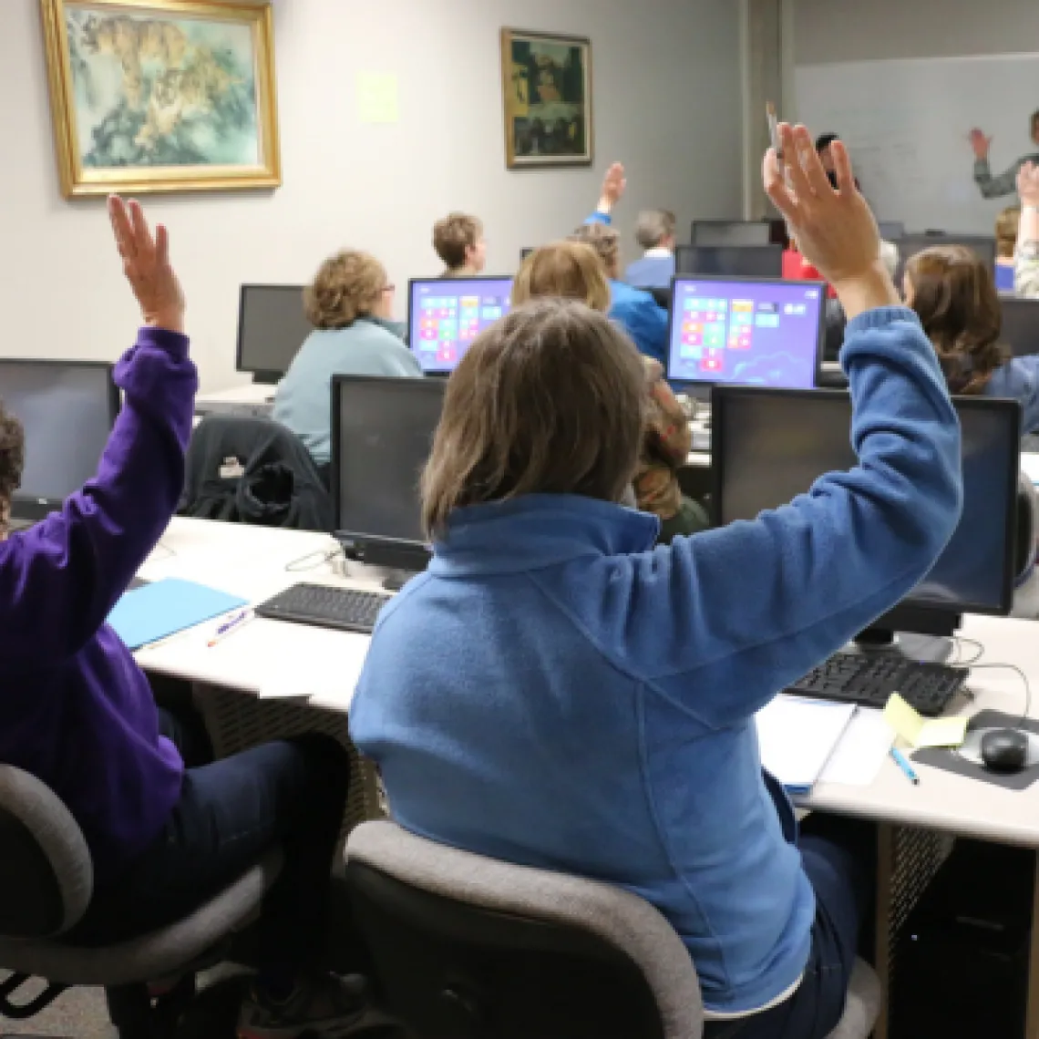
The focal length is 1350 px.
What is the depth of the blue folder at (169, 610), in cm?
260.4
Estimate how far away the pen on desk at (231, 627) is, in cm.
252.7
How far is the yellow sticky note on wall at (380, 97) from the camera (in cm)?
605.9
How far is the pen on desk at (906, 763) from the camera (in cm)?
182.4
